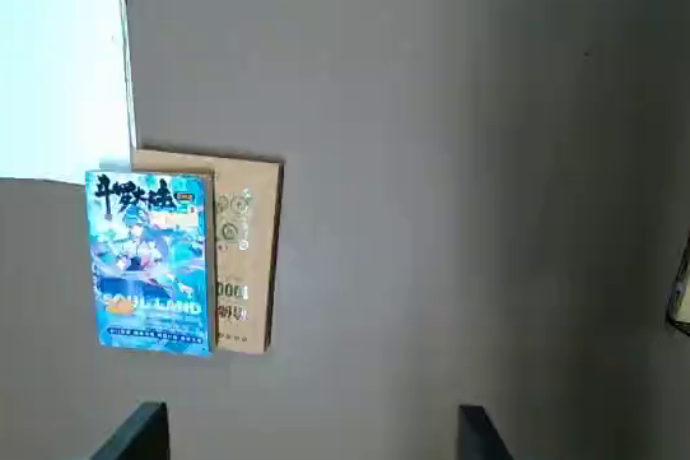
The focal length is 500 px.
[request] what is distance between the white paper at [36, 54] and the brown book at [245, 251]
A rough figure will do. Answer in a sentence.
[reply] As the crow flies, the white paper to the brown book at [245, 251] is 0.32 m.
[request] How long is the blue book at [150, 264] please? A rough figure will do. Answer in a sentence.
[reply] In real life, the blue book at [150, 264] is about 0.21 m long.
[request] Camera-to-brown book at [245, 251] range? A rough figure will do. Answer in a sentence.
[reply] Along the camera's viewing axis, the brown book at [245, 251] is 0.58 m out.
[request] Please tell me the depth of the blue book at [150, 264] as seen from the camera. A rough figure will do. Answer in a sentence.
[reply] The blue book at [150, 264] has a depth from the camera of 0.57 m.
